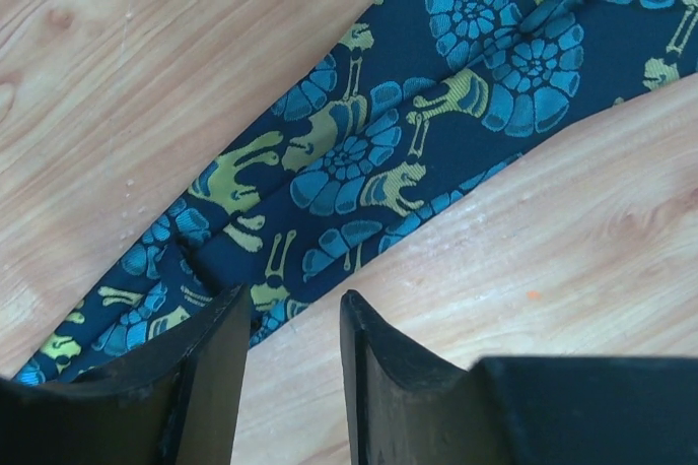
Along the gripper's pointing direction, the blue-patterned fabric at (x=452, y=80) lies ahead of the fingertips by 0.051 meters.
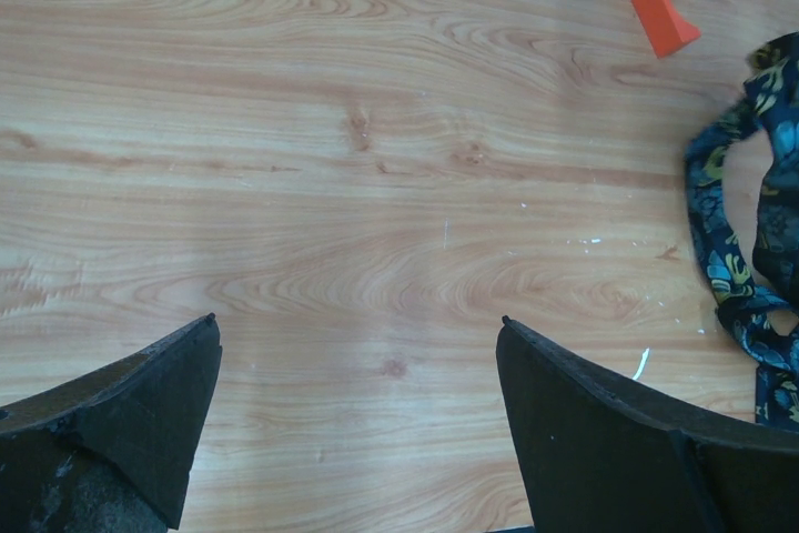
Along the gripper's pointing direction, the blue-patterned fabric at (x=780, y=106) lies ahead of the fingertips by 0.214 meters.
